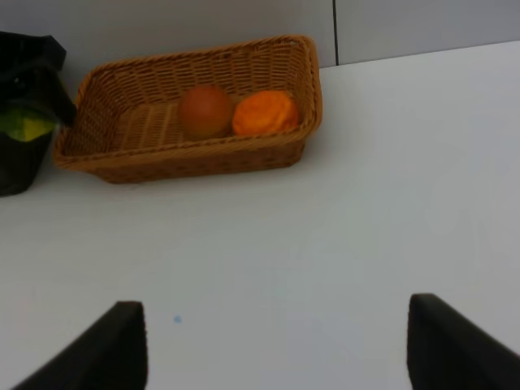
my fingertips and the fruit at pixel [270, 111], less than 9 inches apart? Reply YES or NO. NO
